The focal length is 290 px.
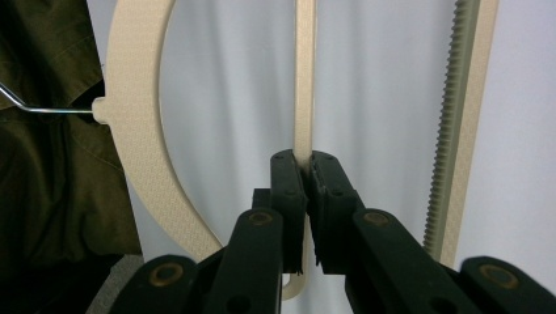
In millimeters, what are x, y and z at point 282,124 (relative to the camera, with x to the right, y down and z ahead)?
(4, -24, 205)

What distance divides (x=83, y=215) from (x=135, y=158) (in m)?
0.264

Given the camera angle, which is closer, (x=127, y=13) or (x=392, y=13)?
(x=127, y=13)

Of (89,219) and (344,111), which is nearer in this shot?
(344,111)

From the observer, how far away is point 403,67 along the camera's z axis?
0.193m

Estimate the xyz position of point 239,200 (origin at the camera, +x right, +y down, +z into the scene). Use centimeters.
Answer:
(-2.9, 3.3, 21.7)

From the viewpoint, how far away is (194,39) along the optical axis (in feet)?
0.646

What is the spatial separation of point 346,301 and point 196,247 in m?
0.181

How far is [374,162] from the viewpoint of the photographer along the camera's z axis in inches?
8.11

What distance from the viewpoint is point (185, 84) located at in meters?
0.203

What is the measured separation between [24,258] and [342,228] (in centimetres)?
32.7

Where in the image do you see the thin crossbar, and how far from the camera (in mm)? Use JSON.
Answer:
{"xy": [304, 79], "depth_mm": 93}

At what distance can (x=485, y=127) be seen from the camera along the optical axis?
0.198 m

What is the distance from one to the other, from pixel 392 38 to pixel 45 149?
29.0 cm

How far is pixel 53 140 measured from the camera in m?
0.247

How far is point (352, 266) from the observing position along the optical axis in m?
0.074

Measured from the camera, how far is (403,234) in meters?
0.065

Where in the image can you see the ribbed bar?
(459, 131)

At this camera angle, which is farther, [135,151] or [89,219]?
[89,219]
